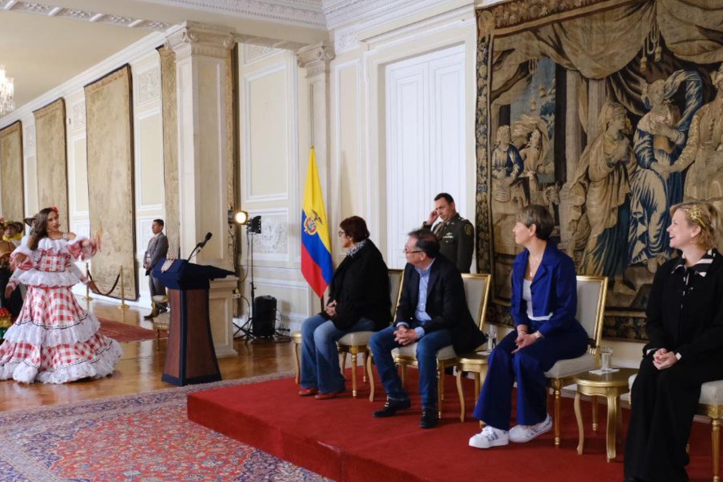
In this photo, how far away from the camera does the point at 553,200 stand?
232 inches

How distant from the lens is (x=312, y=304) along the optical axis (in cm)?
869

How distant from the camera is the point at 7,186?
59.5 ft

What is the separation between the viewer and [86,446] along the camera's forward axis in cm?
472

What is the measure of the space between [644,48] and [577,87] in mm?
581

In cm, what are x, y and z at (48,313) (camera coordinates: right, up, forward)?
(-280, -65, 685)

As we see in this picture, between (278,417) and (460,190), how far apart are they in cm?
306

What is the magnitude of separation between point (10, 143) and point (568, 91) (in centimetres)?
1540

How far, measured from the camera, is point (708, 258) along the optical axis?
379 centimetres

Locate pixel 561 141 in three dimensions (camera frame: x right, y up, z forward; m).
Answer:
(1.48, 0.74, 5.84)

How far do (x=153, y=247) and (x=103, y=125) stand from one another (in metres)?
3.65

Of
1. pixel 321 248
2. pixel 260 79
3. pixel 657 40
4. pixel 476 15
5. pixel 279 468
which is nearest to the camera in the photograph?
pixel 279 468

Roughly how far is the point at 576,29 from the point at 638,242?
165cm

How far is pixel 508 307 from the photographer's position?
635cm

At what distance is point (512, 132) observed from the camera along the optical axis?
621cm

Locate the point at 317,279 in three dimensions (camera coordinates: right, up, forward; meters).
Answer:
(-0.46, -0.40, 8.00)

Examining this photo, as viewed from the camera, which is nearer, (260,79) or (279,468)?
(279,468)

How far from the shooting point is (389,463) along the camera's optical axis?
375 cm

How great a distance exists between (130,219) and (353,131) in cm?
557

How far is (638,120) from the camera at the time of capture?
5315 mm

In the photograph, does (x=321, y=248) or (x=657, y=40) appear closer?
(x=657, y=40)

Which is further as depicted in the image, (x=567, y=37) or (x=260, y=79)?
(x=260, y=79)

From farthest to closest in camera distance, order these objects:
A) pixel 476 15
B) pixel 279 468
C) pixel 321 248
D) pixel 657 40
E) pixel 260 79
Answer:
pixel 260 79 > pixel 321 248 > pixel 476 15 > pixel 657 40 > pixel 279 468
